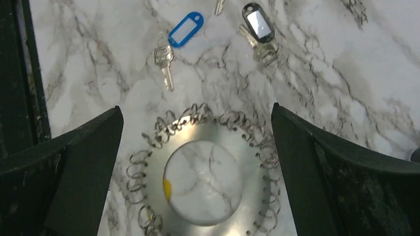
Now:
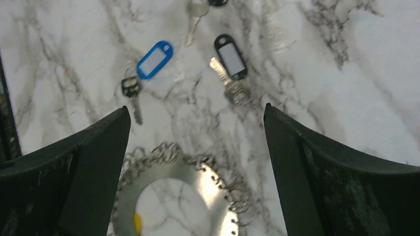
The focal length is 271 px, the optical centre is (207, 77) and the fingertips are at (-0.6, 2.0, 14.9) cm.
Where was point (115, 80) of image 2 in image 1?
[146, 51]
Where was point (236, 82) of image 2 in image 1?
[263, 45]
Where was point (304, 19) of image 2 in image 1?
out of view
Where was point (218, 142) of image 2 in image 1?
[248, 102]
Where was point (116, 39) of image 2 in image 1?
[149, 13]
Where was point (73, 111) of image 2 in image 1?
[104, 83]
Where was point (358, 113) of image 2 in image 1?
[380, 67]
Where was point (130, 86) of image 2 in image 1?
[161, 55]
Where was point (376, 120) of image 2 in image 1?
[397, 73]
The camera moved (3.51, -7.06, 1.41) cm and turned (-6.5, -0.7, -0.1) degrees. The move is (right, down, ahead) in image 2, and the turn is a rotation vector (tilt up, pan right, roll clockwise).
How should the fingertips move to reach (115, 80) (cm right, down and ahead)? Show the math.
In image 1: (146, 51)
Lens distortion: small
With the camera's turn undone = (146, 51) rotated by (6.5, 0.7, 0.1) degrees = (149, 20)
Shift in y = 20 − 80 = -60 px
Pixels from centre = 20 − 77 = -57 px
Depth = (focal length × move down − pixels from centre × move ahead) ÷ shift = (271 × (-7.06) − (-57) × 1.41) ÷ (-60) = (-1913.26 − (-80.37)) ÷ (-60) = -1832.89 ÷ (-60) = 30.5 cm
Right of the camera = (x − centre x) × depth ÷ focal length = (115 − 207) × 30.5 ÷ 271 = -10.4 cm
Down from the camera = (y − centre y) × depth ÷ focal length = (80 − 77) × 30.5 ÷ 271 = 0.3 cm
From the fingertips = (right, down, depth) − fingertips = (-10.4, 0.3, 30.5) − (-0.6, 2.0, 14.9) = (-9.8, -1.7, 15.6) cm
Between the fingers? no
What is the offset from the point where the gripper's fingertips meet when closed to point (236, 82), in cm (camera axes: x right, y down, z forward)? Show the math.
In image 1: (263, 45)
Lens distortion: small
With the camera's turn undone = (263, 45) rotated by (6.5, 0.7, 0.1) degrees = (268, 13)
Shift in y = 13 − 82 = -69 px
Pixels from centre = 13 − 77 = -64 px
Depth = (focal length × move down − pixels from centre × move ahead) ÷ shift = (271 × (-7.06) − (-64) × 1.41) ÷ (-69) = (-1913.26 − (-90.24)) ÷ (-69) = -1823.02 ÷ (-69) = 26.4 cm
Right of the camera = (x − centre x) × depth ÷ focal length = (236 − 207) × 26.4 ÷ 271 = 2.8 cm
Down from the camera = (y − centre y) × depth ÷ focal length = (82 − 77) × 26.4 ÷ 271 = 0.5 cm
From the fingertips = (right, down, depth) − fingertips = (2.8, 0.5, 26.4) − (-0.6, 2.0, 14.9) = (3.4, -1.5, 11.5) cm
Between the fingers? no
